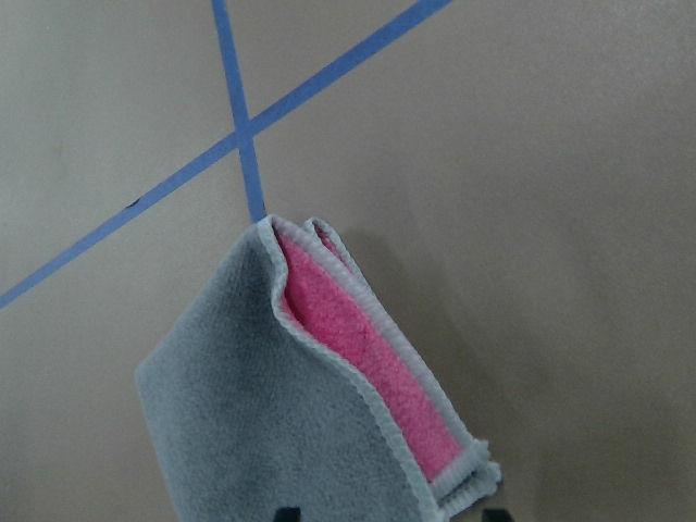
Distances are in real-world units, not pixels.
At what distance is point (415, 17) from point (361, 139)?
5.5 cm

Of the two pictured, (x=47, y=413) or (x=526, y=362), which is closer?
(x=526, y=362)

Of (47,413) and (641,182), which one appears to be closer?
(641,182)

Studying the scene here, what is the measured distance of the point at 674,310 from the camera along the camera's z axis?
0.144m

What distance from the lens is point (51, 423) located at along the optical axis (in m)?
0.325

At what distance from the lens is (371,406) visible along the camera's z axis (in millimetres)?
175

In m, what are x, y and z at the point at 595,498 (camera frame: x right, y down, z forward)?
(0.073, 0.071, 0.148)

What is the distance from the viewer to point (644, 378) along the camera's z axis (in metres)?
0.146

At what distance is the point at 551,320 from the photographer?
0.534 feet

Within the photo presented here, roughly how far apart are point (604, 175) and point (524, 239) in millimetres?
32

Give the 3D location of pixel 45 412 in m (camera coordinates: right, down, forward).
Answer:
(-0.201, 0.102, 0.331)

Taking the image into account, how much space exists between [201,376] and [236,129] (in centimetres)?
12.8

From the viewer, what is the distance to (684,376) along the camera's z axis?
0.461ft

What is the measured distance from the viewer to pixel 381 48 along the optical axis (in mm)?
219

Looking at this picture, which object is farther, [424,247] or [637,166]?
[424,247]

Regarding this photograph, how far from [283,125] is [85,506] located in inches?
9.69

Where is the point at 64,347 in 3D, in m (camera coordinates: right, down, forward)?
(-0.186, 0.058, 0.329)

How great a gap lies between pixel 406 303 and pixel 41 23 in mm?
435

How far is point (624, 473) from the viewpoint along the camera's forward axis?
14.5 cm

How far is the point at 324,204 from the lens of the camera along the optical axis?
22.3cm

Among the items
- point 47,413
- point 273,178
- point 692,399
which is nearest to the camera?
point 692,399

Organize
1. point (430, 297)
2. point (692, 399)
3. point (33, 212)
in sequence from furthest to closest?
point (33, 212)
point (430, 297)
point (692, 399)

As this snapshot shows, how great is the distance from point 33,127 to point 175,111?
0.625 ft
